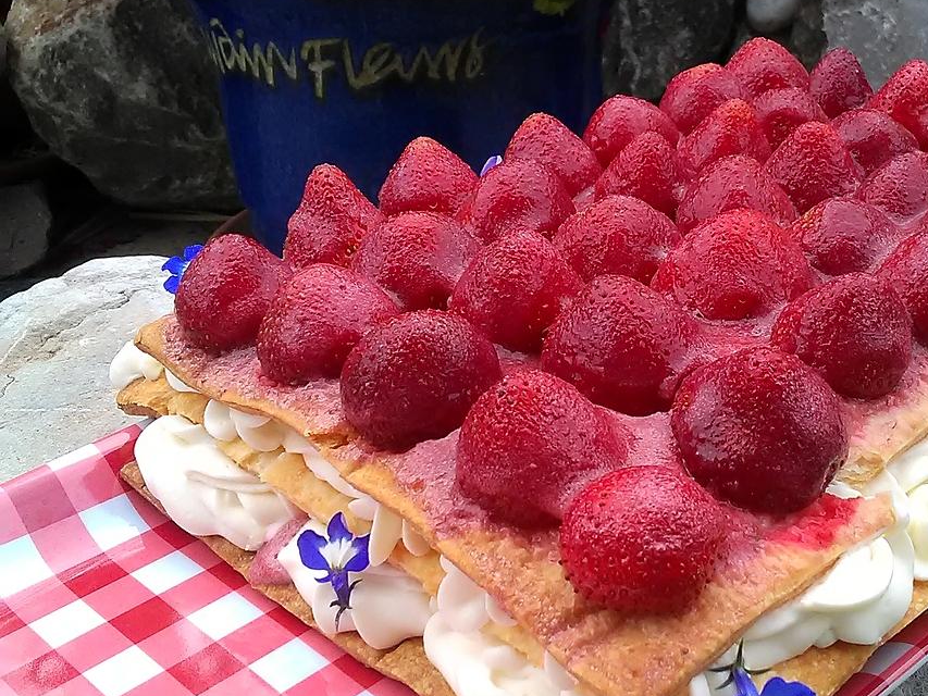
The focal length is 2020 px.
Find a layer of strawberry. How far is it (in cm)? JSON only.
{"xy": [681, 328], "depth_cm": 49.2}
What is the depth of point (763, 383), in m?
0.448
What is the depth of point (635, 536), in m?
0.423
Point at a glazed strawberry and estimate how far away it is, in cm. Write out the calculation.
Location: (759, 429)
Opposite edges: (681, 385), (834, 472)
Size in pixels = √((834 − 681)² + (472 − 385)²) = 176 px
True size ≈ 3.9 cm
Depth = focal length × true size / size in pixels = 2020 × 3.9 / 176 = 44.8 cm
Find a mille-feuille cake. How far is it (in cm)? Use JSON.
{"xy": [679, 396], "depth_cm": 46.4}
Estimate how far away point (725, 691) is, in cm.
42.6
